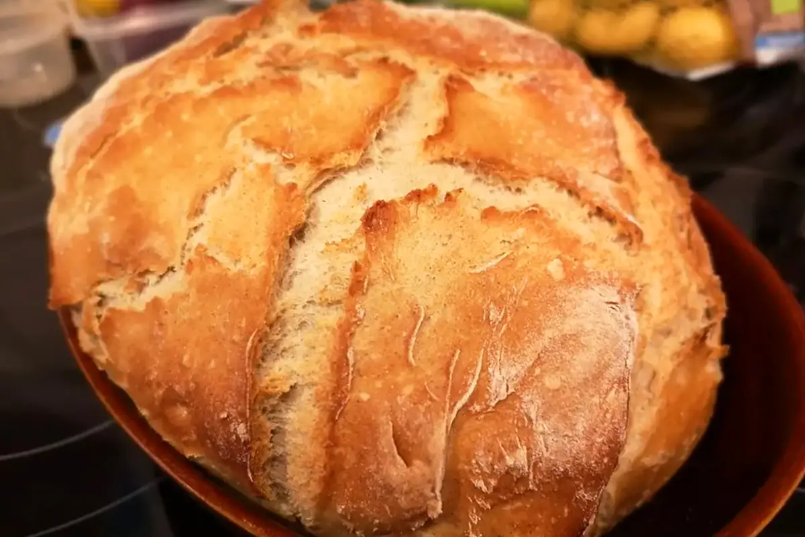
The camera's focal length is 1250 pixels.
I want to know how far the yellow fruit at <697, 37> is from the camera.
36.8 inches.
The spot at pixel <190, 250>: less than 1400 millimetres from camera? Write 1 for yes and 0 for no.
1
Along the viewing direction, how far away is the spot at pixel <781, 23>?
37.0 inches.
